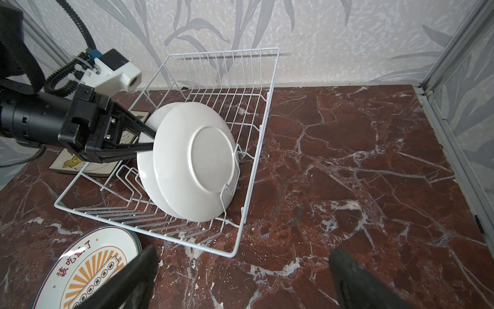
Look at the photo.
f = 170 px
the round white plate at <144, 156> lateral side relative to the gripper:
Left.
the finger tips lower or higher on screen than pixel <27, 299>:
Higher.
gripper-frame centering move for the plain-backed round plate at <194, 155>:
Left: 6.8 centimeters; down: 3.3 centimeters.
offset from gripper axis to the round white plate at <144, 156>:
Left: 13.3 centimeters; down: 2.4 centimeters.
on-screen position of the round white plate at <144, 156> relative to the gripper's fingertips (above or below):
Above.
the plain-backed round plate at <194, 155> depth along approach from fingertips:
18.0 centimeters.
